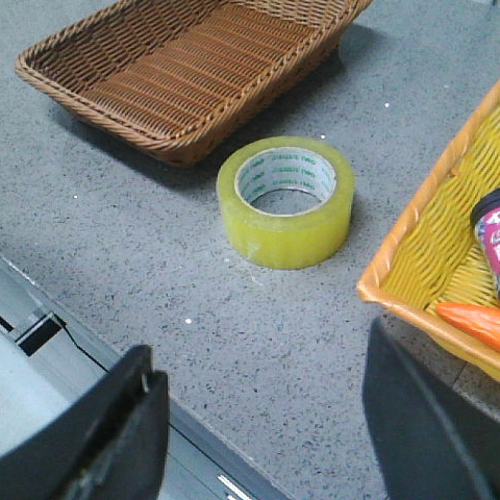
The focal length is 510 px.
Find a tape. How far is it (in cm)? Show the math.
Position in the image: (298, 240)
Edge pixels: (219, 202), (351, 202)
Span in the image = 351 - 219 = 132 px
Real span ~ 10.3 cm
Distance from the camera = focal length * real span / span in the image = 510 * 10.3 / 132 = 39.8 cm
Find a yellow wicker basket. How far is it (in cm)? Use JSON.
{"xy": [427, 263], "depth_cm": 36.4}
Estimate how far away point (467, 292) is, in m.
0.375
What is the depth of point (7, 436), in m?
1.179
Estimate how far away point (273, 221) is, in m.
0.386
